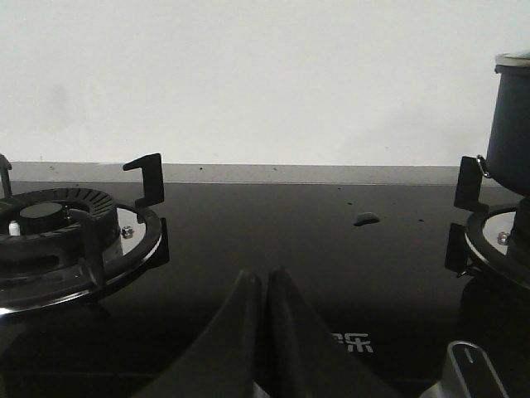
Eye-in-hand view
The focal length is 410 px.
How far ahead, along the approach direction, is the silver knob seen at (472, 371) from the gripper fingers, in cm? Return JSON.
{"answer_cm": 2.4}
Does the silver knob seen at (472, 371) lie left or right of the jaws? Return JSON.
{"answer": "right"}
